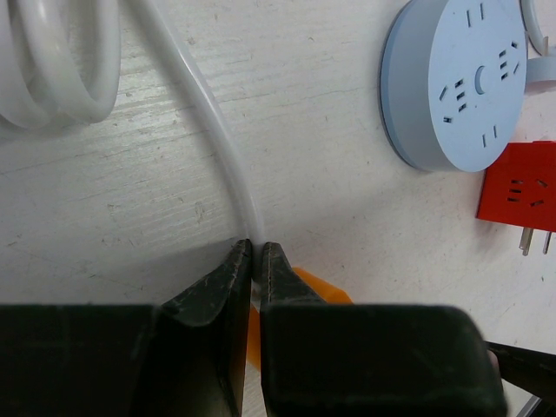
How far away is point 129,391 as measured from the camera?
0.122ft

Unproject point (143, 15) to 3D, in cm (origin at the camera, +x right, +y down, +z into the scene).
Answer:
(-4.4, -6.7, 11.5)

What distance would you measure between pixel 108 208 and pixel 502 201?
0.257 metres

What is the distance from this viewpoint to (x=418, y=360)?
0.031 m

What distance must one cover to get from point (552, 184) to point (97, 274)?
0.269 meters

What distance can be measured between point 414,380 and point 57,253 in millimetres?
118

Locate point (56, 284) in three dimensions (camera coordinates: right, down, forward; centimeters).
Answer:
(-7.2, 2.5, 11.4)

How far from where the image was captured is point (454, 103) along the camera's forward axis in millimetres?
172

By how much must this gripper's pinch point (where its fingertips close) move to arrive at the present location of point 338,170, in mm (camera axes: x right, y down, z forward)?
(40, -38, 25)

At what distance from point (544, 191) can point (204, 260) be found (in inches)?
8.96

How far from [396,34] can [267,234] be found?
0.399 ft

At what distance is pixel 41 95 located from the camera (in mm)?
88

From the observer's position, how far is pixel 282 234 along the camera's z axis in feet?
0.531

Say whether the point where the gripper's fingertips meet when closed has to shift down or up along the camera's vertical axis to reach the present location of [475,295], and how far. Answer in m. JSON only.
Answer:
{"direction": "down", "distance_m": 0.053}

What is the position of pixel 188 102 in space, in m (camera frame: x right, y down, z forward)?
(-0.031, -0.041, 0.128)

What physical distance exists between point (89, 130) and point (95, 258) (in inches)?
1.73

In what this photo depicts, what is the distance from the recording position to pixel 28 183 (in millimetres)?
105

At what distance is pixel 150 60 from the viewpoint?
0.389 ft

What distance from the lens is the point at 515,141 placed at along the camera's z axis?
0.274 metres

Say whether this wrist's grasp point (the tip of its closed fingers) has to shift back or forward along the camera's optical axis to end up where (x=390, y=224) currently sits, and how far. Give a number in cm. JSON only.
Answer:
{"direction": "forward", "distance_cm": 5.5}

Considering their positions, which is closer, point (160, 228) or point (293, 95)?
point (160, 228)

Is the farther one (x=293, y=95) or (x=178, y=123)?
(x=293, y=95)

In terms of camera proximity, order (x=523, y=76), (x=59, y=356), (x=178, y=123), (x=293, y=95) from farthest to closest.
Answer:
(x=523, y=76), (x=293, y=95), (x=178, y=123), (x=59, y=356)

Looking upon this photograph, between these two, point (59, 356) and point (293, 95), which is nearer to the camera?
point (59, 356)

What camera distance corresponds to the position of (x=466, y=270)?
0.870ft

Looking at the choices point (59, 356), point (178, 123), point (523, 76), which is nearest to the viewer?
point (59, 356)

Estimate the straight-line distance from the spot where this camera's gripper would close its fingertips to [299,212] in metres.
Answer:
0.030
